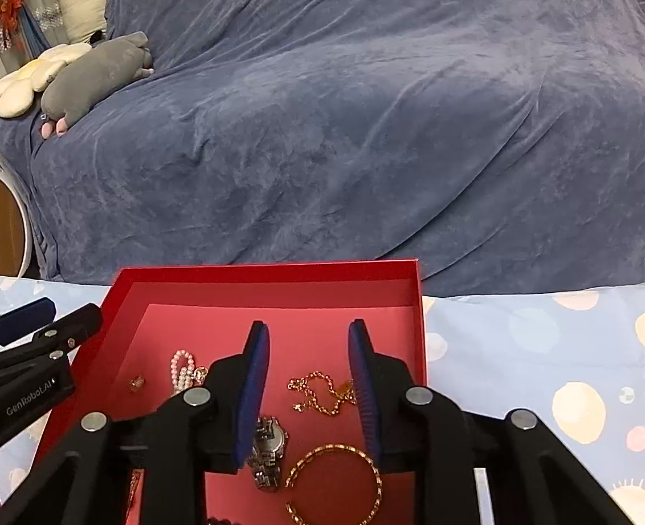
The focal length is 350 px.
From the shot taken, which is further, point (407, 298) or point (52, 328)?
point (407, 298)

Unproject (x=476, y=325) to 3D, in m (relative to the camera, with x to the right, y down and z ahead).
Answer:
(0.108, 0.046, 0.229)

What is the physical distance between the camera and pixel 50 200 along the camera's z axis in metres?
0.85

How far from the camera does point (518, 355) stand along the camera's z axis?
0.680ft

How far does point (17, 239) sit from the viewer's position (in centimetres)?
84.5

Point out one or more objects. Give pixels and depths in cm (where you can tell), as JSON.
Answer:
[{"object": "gold bangle", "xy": [333, 490]}, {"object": "red tray", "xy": [273, 273], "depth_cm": 24.1}, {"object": "silver watch", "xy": [269, 447], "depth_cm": 18.9}, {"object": "gold chain", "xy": [322, 393]}, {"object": "pearl bracelet", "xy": [182, 370]}]

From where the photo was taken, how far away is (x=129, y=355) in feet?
0.85

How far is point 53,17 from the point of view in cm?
104.9

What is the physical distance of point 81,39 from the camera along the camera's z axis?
1.09 m

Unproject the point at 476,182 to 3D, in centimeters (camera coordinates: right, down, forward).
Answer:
(28.9, -14.5, 60.2)

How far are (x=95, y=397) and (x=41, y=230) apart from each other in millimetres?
1082

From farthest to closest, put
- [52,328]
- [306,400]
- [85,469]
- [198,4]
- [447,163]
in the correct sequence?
[198,4]
[447,163]
[306,400]
[52,328]
[85,469]

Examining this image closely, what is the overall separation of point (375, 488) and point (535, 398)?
115mm

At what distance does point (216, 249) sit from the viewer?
0.83 metres

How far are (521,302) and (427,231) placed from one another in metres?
0.44

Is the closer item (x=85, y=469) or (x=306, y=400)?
(x=85, y=469)

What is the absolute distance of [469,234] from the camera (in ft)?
2.13

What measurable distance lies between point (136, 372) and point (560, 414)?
312 millimetres
